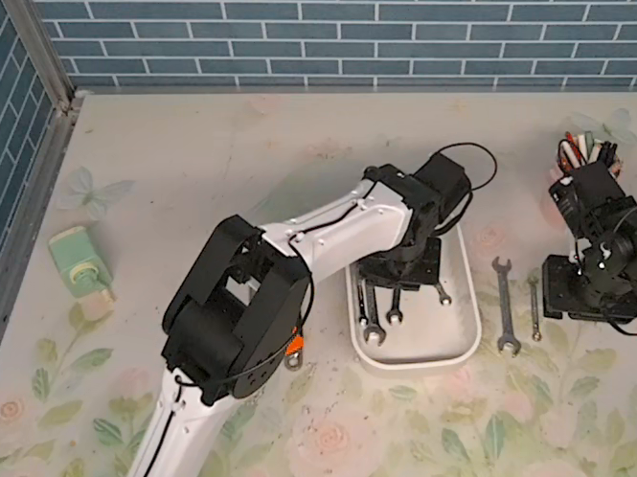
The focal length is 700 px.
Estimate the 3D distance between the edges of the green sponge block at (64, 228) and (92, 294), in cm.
9.8
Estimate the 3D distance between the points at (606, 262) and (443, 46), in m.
0.61
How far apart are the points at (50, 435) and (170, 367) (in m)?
0.38
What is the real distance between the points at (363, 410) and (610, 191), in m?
0.41
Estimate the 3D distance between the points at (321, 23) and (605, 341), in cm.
65.1
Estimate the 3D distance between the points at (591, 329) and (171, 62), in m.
0.80
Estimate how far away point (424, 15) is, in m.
1.14
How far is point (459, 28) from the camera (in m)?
1.16
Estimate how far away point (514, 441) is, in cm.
85.9
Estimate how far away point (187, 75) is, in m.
1.25
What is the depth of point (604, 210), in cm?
69.8
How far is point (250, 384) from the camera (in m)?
0.58
